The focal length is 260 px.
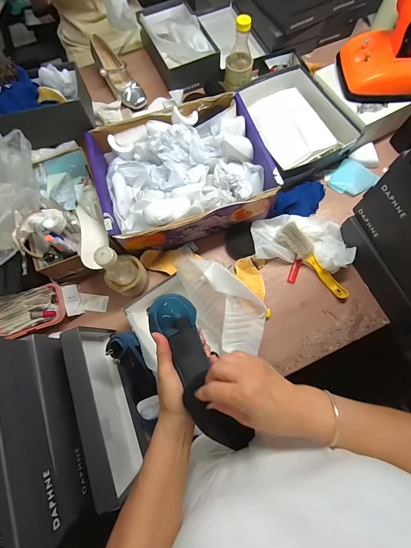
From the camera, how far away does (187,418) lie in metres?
0.336

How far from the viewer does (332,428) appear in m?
0.277

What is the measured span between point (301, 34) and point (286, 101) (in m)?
0.245

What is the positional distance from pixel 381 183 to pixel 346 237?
0.173 m

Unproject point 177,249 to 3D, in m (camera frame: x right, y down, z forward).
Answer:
(-0.073, -0.064, 0.665)

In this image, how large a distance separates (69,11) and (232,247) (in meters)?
1.070

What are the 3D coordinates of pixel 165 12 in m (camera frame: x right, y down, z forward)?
(-0.130, -0.857, 0.840)

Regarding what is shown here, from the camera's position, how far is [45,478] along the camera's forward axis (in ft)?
1.221

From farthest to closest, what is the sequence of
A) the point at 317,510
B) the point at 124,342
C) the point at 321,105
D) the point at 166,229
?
1. the point at 321,105
2. the point at 166,229
3. the point at 124,342
4. the point at 317,510

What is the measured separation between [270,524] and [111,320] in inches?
20.45

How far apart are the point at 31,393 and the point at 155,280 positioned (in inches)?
13.66

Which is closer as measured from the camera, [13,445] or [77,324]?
[13,445]

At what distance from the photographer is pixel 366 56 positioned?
63.9cm

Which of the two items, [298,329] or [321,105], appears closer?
[298,329]

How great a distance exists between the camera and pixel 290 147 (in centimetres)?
73.8

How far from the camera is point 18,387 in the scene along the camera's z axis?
0.398 metres

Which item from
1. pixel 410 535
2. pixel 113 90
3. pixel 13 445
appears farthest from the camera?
pixel 113 90

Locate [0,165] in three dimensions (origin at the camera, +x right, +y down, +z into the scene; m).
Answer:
(-0.449, -0.236, 0.561)

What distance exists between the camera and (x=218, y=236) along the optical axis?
738 mm

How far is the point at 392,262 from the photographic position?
54.7cm

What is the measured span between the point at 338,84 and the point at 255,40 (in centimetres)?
37.1

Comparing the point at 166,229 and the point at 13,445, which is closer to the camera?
the point at 13,445

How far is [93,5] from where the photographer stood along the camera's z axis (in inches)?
35.20
